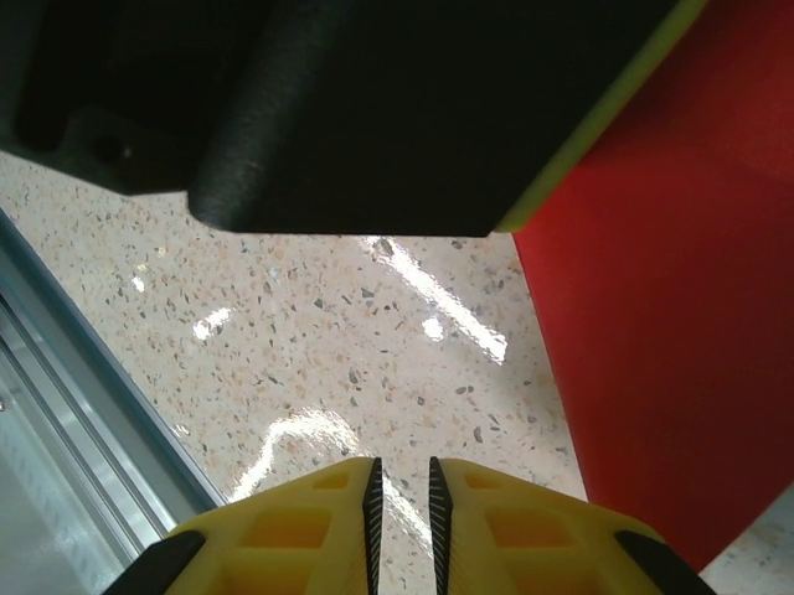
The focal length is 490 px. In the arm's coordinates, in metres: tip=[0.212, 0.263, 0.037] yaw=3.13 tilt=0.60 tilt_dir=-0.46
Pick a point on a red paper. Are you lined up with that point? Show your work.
Red paper: at (658, 310)
Spot straight below the gripper: (473, 419)
Gap right in the picture ~ 0.038 m
Gap up in the picture ~ 0.032 m
Picture right, in the arm's axes = (cos(yaw), sin(yaw)) = (cos(3.13), sin(3.13)) = (-1.000, 0.012)
Picture up, in the arm's axes = (-sin(yaw), cos(yaw)) = (-0.012, -1.000)
Move = gap right * picture right + gap up * picture up = 0.038 * (-1.000, 0.012) + 0.032 * (-0.012, -1.000) = (-0.038, -0.032) m
Target = tip + move = (0.212, 0.263) + (-0.038, -0.032) = (0.174, 0.231) m
Distance to move = sqrt((-0.038)**2 + (-0.032)**2) = 0.050 m
Lined up (within 0.02 m)? 0.050 >= 0.02, so no
